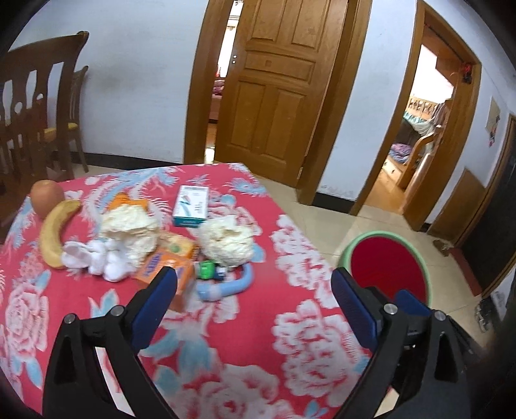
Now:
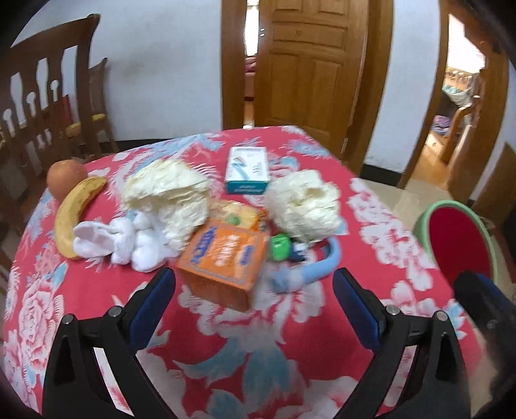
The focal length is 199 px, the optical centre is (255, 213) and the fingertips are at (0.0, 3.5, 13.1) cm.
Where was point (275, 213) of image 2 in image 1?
[202, 245]
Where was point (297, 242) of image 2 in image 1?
[219, 266]
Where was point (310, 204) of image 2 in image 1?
[227, 240]
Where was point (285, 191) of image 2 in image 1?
[208, 231]
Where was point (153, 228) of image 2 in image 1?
[119, 250]
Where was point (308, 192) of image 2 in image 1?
[226, 232]
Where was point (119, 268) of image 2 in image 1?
[93, 278]
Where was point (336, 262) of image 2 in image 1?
[248, 282]
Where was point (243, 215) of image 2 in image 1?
[183, 245]
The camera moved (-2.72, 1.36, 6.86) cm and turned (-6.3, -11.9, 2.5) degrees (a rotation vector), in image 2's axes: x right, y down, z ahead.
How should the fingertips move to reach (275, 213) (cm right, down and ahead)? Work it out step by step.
In image 1: (202, 245)
Lens distortion: too large to triangulate
Estimated depth ≈ 15.1 cm
Right of the camera = (x - centre x) * depth / focal length = (275 - 255) * 15.1 / 199 = 1.5 cm
Down from the camera = (y - centre y) * depth / focal length = (213 - 213) * 15.1 / 199 = 0.0 cm
From the fingertips = (right, down, depth) - fingertips = (1.5, 0.0, 15.1) - (0.0, 3.5, 13.1) = (1.5, -3.5, 2.0) cm
If I closed now, would that point be between the fingertips? no
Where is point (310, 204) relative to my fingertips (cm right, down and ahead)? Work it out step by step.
In image 1: (227, 240)
Lens distortion: small
With the camera's turn undone = (227, 240) rotated by (6.3, 11.9, -2.5) degrees = (269, 218)
Parallax in x = 269 - 310 = -41 px
Pixels from centre = 269 - 255 = 14 px
Depth = (focal length * move right - pixels from centre * move ahead) / parallax = (199 * (-2.72) - 14 * 6.86) / (-41) = (-541.28 - 96.04) / (-41) = -637.32 / (-41) = 15.5 cm
Right of the camera = (x - centre x) * depth / focal length = (310 - 255) * 15.5 / 199 = 4.3 cm
Down from the camera = (y - centre y) * depth / focal length = (204 - 213) * 15.5 / 199 = -0.7 cm
From the fingertips = (right, down, depth) - fingertips = (4.3, -0.7, 15.5) - (0.0, 3.5, 13.1) = (4.3, -4.2, 2.4) cm
If I closed now, would that point be between the fingertips? no
